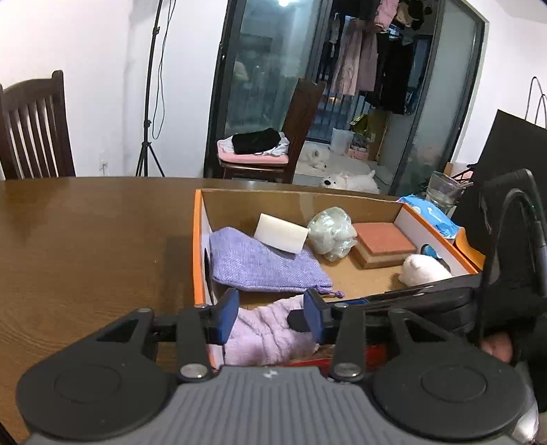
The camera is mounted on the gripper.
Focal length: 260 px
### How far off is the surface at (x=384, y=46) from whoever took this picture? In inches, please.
It's 94.1 inches away.

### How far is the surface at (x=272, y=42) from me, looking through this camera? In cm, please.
Roughly 148.4 centimeters.

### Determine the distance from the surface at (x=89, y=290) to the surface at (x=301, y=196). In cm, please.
Straight line: 27.9 centimeters.

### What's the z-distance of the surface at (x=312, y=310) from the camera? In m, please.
I'd say 0.120 meters.

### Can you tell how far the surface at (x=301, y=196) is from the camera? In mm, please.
Close to 340 millimeters.

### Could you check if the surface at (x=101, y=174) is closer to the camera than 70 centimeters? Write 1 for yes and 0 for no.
0

